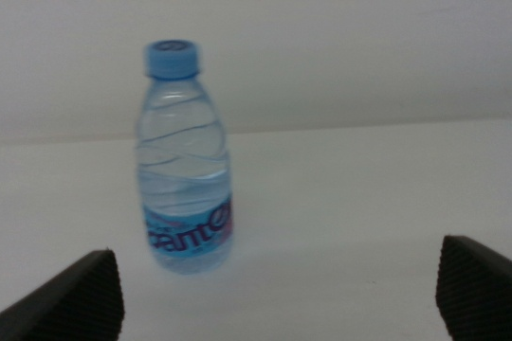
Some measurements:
Input: Jaw opening for the bottle? Give it in cm.
Output: 5.8
Input: depth of the bottle
Give it in cm.
Output: 25.6
